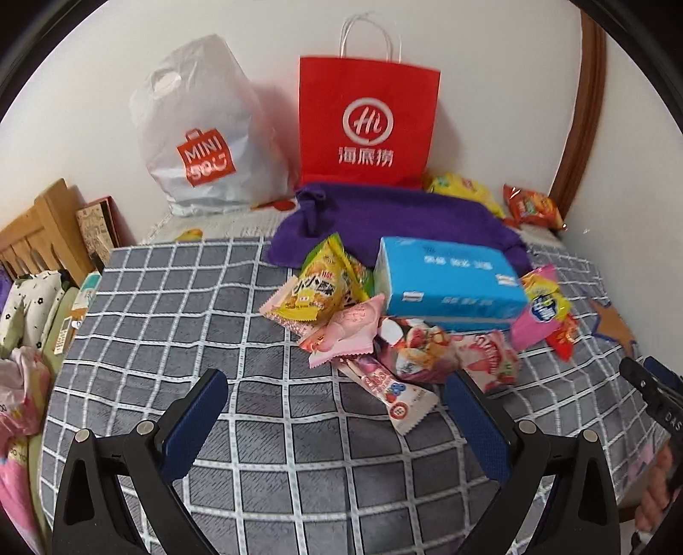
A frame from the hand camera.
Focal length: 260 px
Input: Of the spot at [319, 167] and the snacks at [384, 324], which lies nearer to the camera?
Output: The snacks at [384, 324]
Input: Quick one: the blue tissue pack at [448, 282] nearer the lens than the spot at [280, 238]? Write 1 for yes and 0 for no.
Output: 1
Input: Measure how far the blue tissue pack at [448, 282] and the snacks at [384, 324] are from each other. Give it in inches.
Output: Around 3 inches
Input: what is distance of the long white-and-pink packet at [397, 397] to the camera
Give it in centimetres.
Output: Around 18 centimetres
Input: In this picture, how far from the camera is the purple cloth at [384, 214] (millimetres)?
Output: Around 421 millimetres
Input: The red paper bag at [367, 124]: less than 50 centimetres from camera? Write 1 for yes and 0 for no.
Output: 1
